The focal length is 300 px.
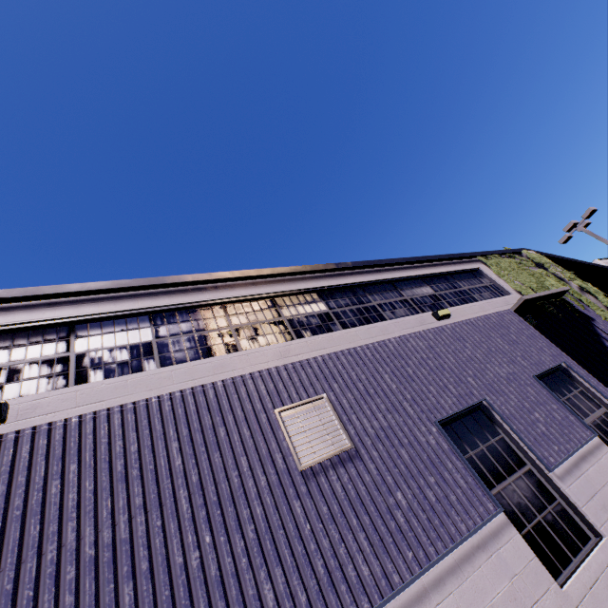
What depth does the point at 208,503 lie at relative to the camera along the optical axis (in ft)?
12.7

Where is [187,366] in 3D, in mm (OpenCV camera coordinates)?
(-2004, 1071, 5234)

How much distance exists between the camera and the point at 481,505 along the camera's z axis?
470cm

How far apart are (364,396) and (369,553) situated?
232 cm

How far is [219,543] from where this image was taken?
3609mm

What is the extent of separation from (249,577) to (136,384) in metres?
3.04

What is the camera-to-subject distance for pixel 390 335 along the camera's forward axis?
7.12 metres

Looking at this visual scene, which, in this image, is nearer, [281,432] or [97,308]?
[281,432]

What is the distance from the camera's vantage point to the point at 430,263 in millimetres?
10367

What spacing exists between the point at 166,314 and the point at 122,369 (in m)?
1.40

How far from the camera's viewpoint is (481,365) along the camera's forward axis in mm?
7133

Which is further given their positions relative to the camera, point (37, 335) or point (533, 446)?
point (533, 446)

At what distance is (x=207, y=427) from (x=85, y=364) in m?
2.34

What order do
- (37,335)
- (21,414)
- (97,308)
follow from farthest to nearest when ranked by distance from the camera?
(97,308) → (37,335) → (21,414)

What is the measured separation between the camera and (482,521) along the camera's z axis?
14.9 feet

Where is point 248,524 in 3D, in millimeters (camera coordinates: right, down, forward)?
(-697, 2770, 3812)

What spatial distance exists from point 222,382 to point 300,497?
6.98 ft

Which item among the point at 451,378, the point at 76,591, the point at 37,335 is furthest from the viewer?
the point at 451,378

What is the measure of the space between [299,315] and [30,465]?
497cm

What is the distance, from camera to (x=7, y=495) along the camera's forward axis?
346cm

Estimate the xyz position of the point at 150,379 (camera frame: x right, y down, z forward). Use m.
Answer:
(-2.47, 1.22, 4.89)

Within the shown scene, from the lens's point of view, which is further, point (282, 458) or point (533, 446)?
point (533, 446)

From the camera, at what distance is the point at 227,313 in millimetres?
6582
